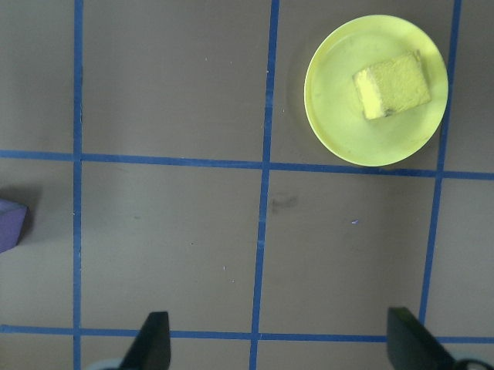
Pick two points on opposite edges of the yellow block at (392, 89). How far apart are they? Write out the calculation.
Physical size ≈ 6.0 cm
Edges: (383, 61), (399, 111)
Apparent size = √((399 − 383)² + (111 − 61)²) = 52 px
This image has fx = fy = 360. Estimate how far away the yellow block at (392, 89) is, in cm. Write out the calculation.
Depth = focal length × physical size / apparent size = 360 × 6.0 / 52 = 41.5 cm
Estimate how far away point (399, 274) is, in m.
0.500
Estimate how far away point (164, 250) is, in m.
0.479
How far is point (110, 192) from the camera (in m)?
0.465
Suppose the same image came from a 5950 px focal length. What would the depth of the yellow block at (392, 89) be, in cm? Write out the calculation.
Depth = focal length × physical size / apparent size = 5950 × 6.0 / 52 = 686.5 cm
